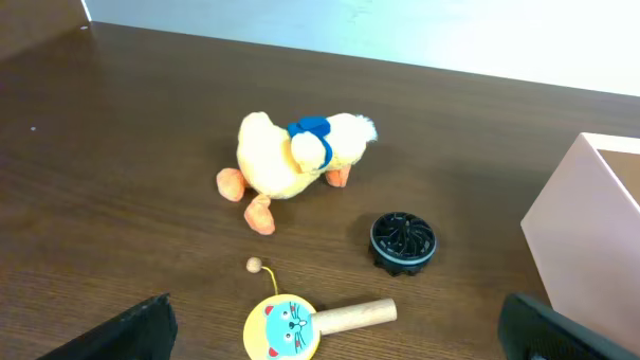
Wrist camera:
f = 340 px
Operator: Where do I need to move, side to side and up and down, to be pointing at the rattle?
Robot: 34 millimetres to the left and 104 millimetres down
Operator: Does the hand's line of travel pass the yellow plush duck at a distance of 25 millimetres or less? Return a boolean.
Robot: False
Operator: remaining end effector advance to the yellow plush duck?
Robot: 193 millimetres
